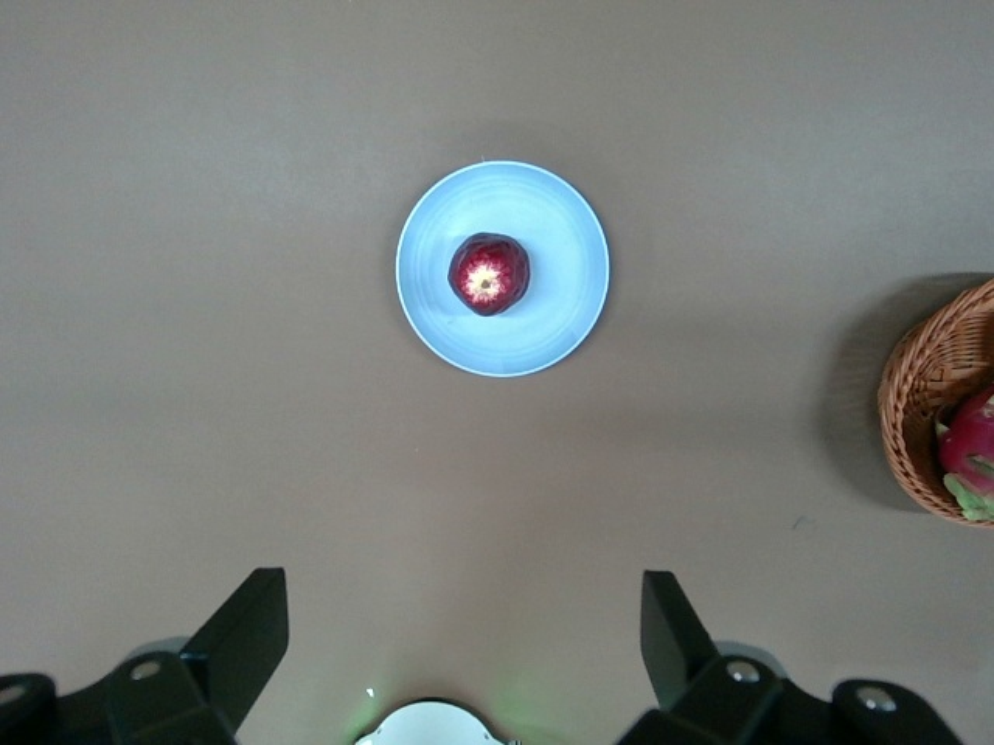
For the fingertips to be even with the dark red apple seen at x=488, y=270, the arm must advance 35.3 centimetres.
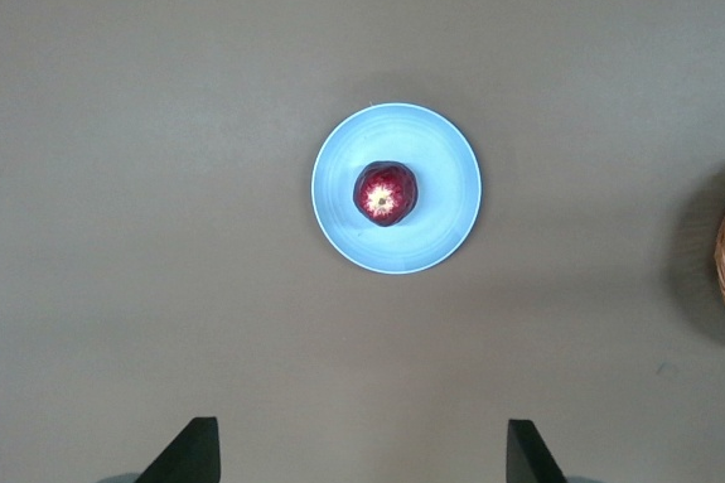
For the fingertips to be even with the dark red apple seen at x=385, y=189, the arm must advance 36.5 centimetres.
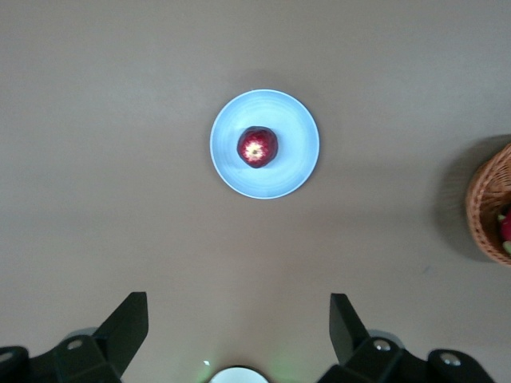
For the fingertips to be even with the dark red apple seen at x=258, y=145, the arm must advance 35.9 centimetres.
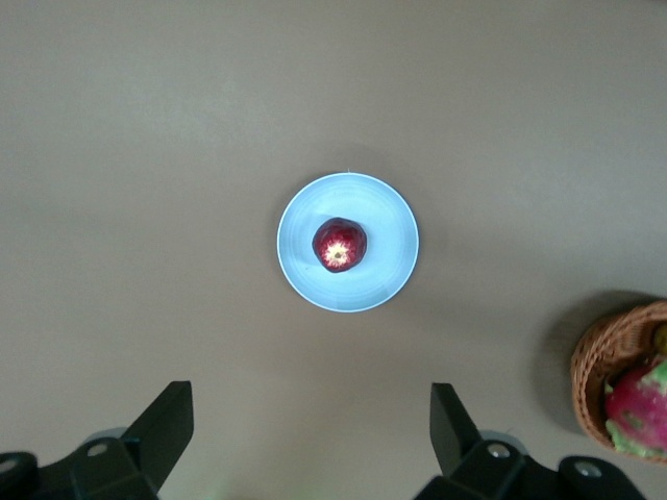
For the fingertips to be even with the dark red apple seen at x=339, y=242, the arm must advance 35.5 centimetres.
